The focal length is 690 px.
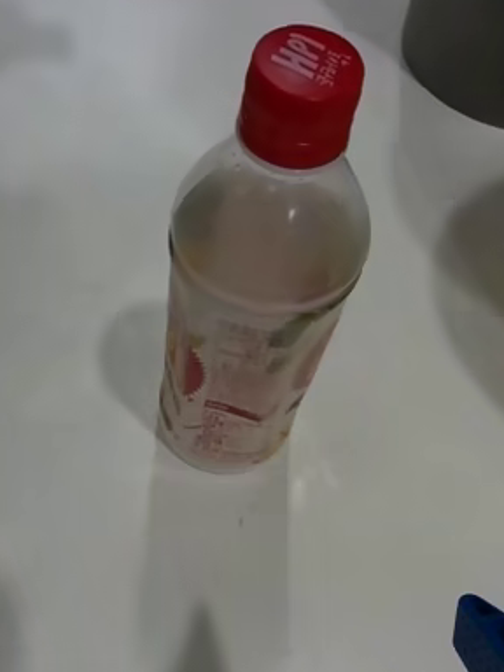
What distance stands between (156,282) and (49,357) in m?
0.077

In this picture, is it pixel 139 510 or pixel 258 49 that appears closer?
pixel 258 49

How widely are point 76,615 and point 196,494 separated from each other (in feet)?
0.267

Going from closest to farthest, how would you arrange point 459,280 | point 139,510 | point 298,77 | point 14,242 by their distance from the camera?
point 298,77
point 139,510
point 14,242
point 459,280

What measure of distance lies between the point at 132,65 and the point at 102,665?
1.295 feet

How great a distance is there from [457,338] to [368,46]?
0.254 m

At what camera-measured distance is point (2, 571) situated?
296mm

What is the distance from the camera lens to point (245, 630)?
300mm

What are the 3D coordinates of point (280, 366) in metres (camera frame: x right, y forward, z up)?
(0.010, 0.254, -0.012)

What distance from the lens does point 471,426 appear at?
0.378m

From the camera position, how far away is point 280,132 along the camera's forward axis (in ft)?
0.628

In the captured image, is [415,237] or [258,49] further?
[415,237]

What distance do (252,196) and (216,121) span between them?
290mm

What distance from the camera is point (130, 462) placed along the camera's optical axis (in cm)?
33.6

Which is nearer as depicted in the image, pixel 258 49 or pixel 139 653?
pixel 258 49

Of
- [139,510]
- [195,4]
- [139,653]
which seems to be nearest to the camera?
[139,653]

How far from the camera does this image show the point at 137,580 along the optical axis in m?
0.305

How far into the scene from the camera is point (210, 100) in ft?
1.603

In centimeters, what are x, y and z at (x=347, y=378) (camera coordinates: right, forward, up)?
(5.2, 38.3, -2.4)

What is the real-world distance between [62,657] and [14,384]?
140mm

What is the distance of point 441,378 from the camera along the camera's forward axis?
15.41 inches

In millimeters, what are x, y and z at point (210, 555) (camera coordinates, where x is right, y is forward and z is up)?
(-19, 317, -104)

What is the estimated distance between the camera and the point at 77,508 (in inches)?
12.55
